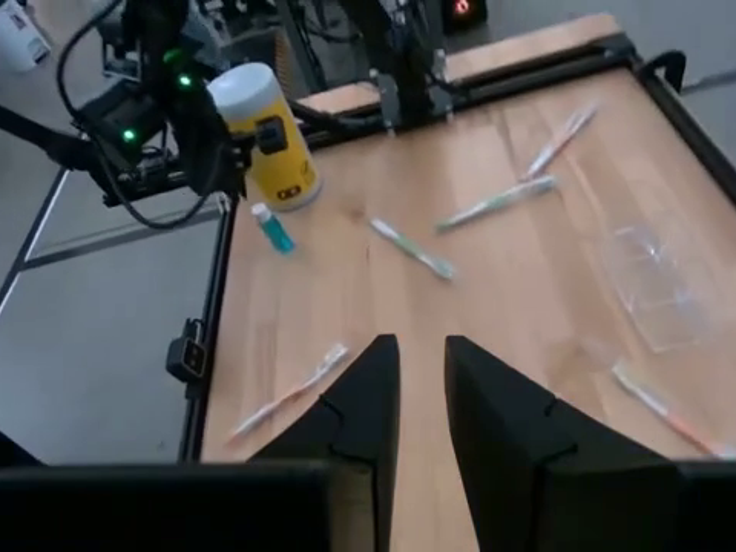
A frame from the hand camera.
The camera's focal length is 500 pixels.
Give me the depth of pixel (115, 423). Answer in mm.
It's about 1722 mm away.
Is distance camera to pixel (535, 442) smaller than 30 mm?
No
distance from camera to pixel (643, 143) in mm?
717 mm from the camera.
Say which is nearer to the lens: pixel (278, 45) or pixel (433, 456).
That would be pixel (433, 456).
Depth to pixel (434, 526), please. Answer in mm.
Approximately 492 mm.
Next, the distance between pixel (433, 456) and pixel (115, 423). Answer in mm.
It comes to 1545 mm.
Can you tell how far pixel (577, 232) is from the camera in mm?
Roughly 657 mm from the viewpoint.
